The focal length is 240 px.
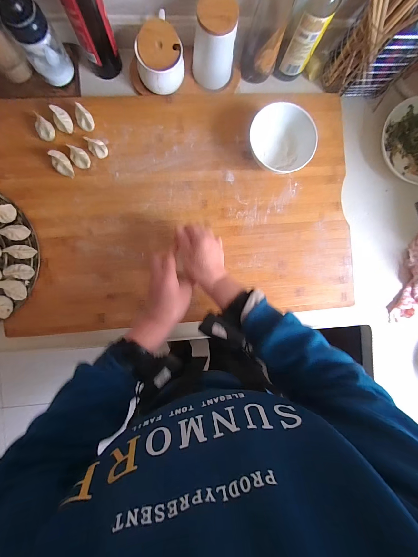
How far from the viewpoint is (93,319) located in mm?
469

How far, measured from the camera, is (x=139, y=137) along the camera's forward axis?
478 millimetres

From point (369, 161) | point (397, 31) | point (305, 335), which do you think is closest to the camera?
point (305, 335)

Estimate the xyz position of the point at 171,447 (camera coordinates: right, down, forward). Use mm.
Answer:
(-35, 158, 229)

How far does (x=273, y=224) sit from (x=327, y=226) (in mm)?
116

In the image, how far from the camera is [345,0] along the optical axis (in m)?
0.437

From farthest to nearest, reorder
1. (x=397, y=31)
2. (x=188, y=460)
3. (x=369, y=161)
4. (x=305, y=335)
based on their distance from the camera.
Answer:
1. (x=369, y=161)
2. (x=397, y=31)
3. (x=305, y=335)
4. (x=188, y=460)

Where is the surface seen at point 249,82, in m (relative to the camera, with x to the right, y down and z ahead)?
(0.083, -0.401, 0.500)

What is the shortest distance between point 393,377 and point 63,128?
0.853 m

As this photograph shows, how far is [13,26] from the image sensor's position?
1.215ft

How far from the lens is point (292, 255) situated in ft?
1.642

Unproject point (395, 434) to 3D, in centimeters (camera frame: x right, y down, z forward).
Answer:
(17.1, 14.4, 22.5)

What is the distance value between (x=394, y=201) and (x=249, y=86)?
0.397 m

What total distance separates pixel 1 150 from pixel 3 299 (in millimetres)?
279

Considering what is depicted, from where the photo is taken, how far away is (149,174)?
1.571 ft

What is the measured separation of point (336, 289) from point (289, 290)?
0.103 meters

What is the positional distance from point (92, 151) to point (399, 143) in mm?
634

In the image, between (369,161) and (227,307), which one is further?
(369,161)

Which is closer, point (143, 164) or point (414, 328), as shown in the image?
point (143, 164)

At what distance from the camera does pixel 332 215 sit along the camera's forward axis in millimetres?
510

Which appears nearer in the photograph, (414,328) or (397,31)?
(397,31)

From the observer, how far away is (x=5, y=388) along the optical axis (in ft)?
4.909

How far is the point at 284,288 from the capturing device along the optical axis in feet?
1.643
